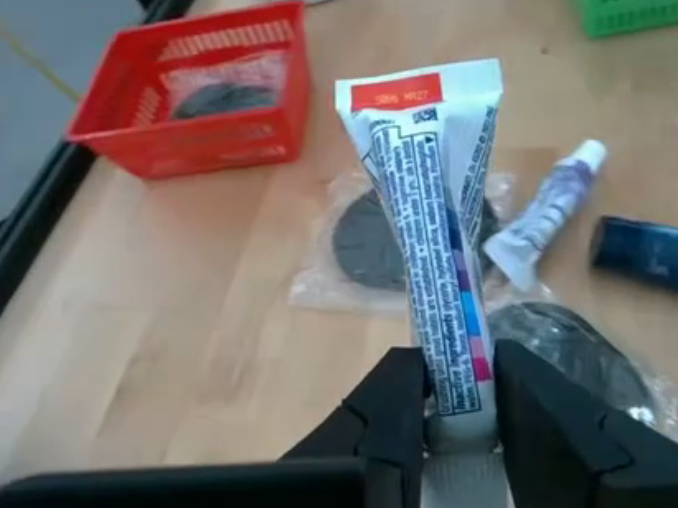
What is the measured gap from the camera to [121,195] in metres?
0.41

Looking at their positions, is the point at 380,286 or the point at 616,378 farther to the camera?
the point at 380,286

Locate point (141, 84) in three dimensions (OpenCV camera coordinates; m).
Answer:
(-0.151, -0.131, 0.438)

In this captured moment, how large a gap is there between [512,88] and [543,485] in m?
0.33

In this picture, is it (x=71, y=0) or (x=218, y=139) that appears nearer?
(x=218, y=139)

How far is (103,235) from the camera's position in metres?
0.40

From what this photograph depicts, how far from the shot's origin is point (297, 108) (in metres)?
0.38

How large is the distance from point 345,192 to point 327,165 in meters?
0.03

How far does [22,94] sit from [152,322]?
229.8 cm

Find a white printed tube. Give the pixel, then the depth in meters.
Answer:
[431,228], 0.095 meters

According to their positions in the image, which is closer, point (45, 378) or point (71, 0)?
point (45, 378)

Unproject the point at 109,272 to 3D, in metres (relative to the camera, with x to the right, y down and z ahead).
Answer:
(-0.150, 0.013, 0.375)

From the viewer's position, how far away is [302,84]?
15.18 inches

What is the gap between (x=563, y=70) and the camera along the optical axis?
1.156 ft

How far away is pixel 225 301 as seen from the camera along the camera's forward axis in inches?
13.11

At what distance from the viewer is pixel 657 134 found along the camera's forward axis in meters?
0.30

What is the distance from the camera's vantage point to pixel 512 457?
0.09m

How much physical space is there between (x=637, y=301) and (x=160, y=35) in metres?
0.38
